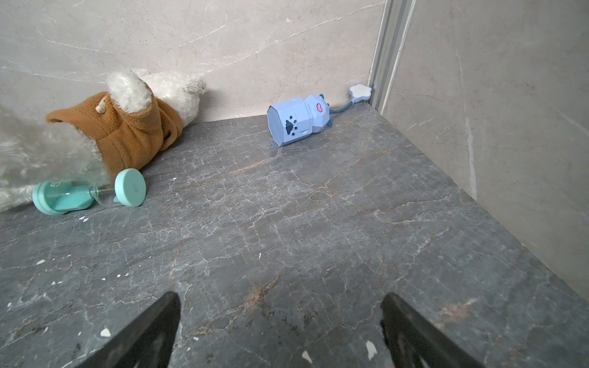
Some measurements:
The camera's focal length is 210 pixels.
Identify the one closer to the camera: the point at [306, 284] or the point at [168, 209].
The point at [306, 284]

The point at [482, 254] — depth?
Roughly 0.199 meters

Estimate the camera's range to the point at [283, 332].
Roughly 0.162 meters

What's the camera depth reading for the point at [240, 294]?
Roughly 0.183 meters

